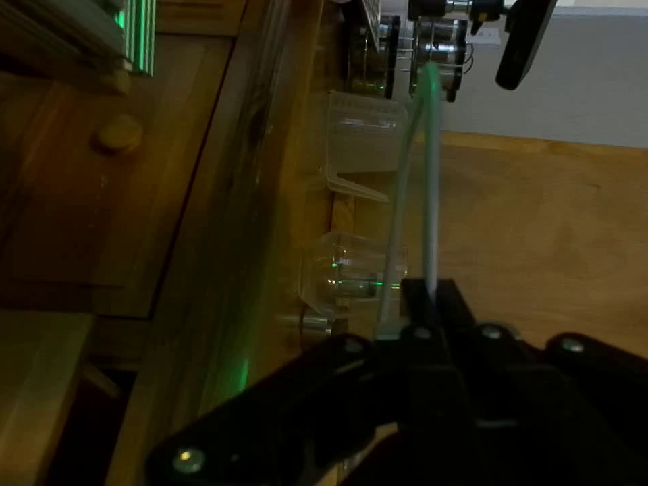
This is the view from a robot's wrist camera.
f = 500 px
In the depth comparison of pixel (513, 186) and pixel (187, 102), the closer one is pixel (187, 102).
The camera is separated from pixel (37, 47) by 26 centimeters.
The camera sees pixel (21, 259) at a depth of 46 centimeters.
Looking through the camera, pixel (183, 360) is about 38 centimeters away.
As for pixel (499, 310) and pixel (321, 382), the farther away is pixel (499, 310).
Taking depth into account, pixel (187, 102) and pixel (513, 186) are 63 centimeters apart.
